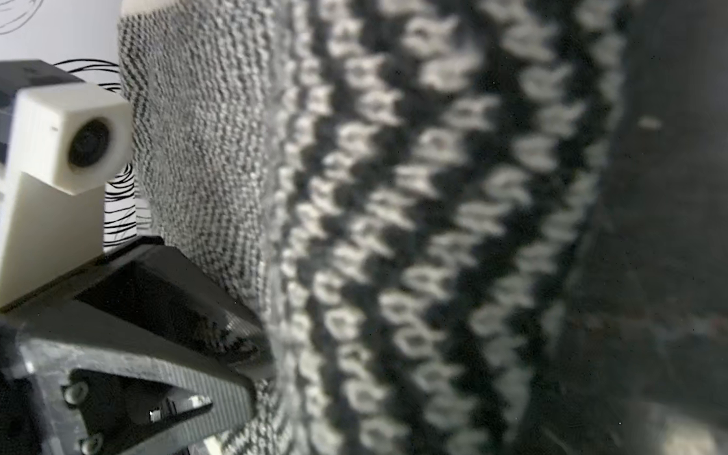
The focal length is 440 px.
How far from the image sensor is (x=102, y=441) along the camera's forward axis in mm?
166

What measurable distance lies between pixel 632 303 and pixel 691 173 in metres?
0.02

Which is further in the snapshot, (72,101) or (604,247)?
(72,101)

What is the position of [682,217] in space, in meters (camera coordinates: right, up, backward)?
(0.046, 0.002, -0.063)

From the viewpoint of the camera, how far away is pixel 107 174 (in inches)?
6.60

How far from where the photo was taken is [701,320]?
64mm

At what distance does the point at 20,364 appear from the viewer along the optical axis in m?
0.16

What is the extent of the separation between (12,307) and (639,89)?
210mm

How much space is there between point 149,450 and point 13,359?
56 millimetres

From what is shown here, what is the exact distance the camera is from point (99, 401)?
0.541ft

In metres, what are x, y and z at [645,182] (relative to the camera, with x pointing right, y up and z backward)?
(0.043, 0.007, -0.066)

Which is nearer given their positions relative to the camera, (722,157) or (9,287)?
(722,157)

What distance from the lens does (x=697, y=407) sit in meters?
0.07

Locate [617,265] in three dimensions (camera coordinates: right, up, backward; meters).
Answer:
(0.042, -0.005, -0.072)

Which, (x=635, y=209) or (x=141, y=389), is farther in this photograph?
(x=141, y=389)

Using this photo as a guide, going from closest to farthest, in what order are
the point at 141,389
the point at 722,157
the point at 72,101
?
the point at 722,157
the point at 72,101
the point at 141,389

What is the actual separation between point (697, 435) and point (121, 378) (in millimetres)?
179

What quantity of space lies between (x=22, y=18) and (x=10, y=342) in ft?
2.06

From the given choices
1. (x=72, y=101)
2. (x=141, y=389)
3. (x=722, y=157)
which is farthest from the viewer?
(x=141, y=389)

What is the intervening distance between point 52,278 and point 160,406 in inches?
2.61

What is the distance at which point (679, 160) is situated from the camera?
6.2cm

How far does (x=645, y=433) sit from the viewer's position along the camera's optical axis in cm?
7.3

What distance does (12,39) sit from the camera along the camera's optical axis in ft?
1.91
